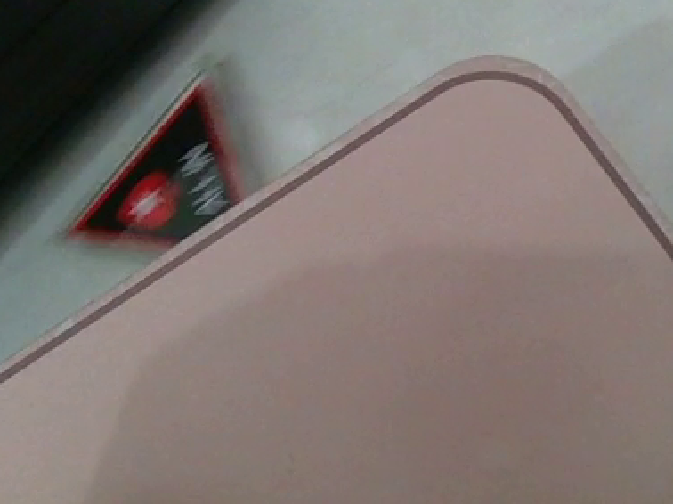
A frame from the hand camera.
(1) i need the depth for the point at <255, 18>
Solution: About 8.6 inches from the camera.
(2) Tell me which of the point at <29, 219> and the point at <285, 390> is more distant from the lens.
Solution: That would be the point at <29, 219>.
(3) What depth does the camera see the point at <358, 72> at?
Solution: 8.2 inches or so.
(4) Give an estimate of the distance between the point at <470, 241> and the point at <358, 72>.
Solution: It's about 4.1 inches.
(5) Can you measure the point at <364, 148> to the point at <663, 478>?
Solution: Around 2.9 inches, point to point.
(6) The point at <364, 148> and the point at <663, 478>: which is further from the camera?
Solution: That would be the point at <364, 148>.
(7) what is distance between the point at <285, 390> and the point at <255, 18>
Solution: approx 5.5 inches
